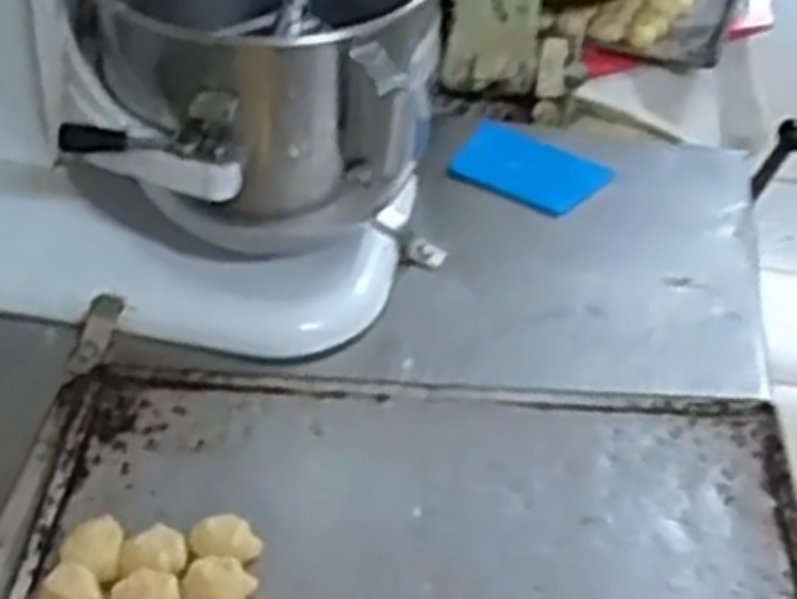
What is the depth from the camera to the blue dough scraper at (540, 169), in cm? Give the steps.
Edge pixels: (461, 144), (594, 197)
Real size across the view ≈ 12.3 cm
Apparent size = √((594 − 461)² + (197 − 144)²) = 143 px
Focal length ≈ 1280 px
Distance from the camera = focal length × real size / apparent size = 1280 × 12.3 / 143 = 110.1 cm
